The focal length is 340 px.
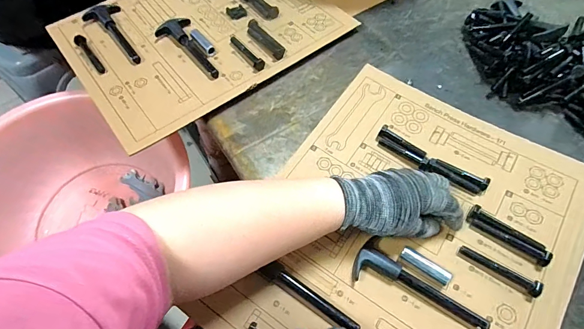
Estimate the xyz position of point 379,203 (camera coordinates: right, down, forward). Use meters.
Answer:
(0.079, 0.035, 0.305)

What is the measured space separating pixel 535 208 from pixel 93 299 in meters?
0.424

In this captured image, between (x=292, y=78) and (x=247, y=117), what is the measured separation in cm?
9.1

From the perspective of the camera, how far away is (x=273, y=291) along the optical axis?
325mm

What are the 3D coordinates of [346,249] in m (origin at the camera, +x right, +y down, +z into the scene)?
(0.057, 0.089, 0.350)

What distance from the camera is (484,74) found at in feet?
1.646

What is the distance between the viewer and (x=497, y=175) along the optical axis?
0.396 meters

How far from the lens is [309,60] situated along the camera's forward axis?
505mm

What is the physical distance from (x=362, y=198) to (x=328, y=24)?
33.3cm

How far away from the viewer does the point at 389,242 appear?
1.163ft

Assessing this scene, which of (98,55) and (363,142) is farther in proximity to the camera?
(98,55)

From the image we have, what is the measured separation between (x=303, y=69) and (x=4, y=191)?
52.5 cm

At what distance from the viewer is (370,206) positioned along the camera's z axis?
302 mm

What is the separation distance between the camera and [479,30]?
0.513 m

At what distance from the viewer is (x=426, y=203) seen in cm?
31.3

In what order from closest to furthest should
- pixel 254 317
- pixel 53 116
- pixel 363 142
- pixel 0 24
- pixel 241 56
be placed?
1. pixel 254 317
2. pixel 363 142
3. pixel 241 56
4. pixel 53 116
5. pixel 0 24

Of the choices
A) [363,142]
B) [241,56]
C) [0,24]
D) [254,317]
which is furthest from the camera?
[0,24]

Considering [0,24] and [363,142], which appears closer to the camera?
[363,142]

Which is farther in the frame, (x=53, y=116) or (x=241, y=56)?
(x=53, y=116)

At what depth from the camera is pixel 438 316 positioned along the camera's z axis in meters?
0.318

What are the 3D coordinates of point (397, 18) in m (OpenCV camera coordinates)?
(0.167, -0.231, 0.551)

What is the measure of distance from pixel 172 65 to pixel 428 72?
0.370 meters

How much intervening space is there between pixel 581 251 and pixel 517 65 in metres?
0.251
